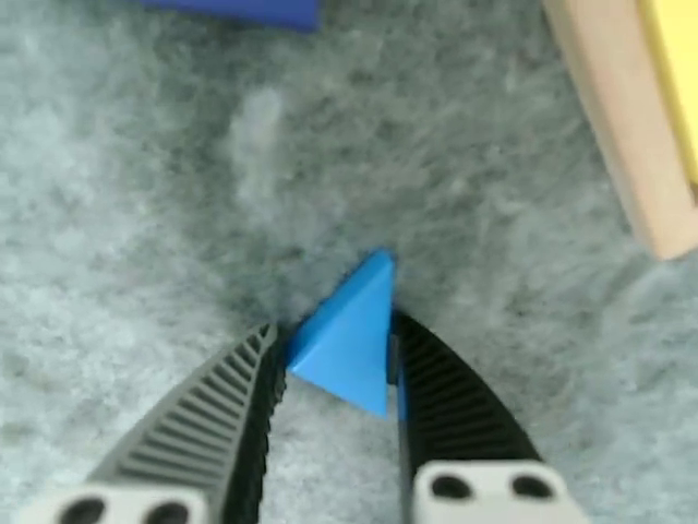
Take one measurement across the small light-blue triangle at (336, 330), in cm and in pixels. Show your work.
Real size ≈ 2.1 cm
Endpoints: (297, 328), (390, 333)
Size in pixels = √((390 − 297)² + (333 − 328)²) = 93 px
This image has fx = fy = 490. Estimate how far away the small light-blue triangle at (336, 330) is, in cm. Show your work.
Depth = focal length × real size / size in pixels = 490 × 2.1 / 93 = 11.1 cm
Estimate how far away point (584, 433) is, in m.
0.146
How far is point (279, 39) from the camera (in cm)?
7.7
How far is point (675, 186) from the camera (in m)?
0.099
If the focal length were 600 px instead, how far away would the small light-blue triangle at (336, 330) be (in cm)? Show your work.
Depth = focal length × real size / size in pixels = 600 × 2.1 / 93 = 13.5 cm
